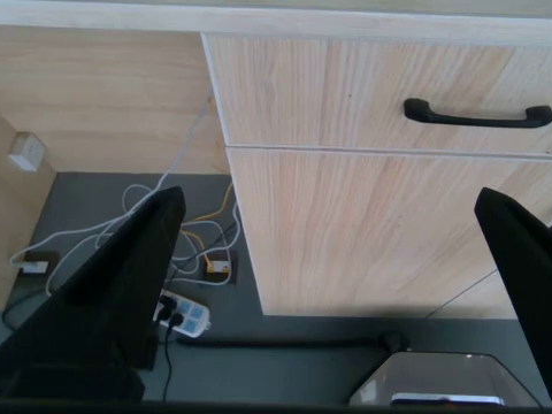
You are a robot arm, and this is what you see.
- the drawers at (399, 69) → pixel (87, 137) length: 960 millimeters
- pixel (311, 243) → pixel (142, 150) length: 690 millimeters
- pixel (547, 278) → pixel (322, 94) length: 249 millimeters
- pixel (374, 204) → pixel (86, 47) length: 685 millimeters
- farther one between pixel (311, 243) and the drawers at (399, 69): pixel (311, 243)
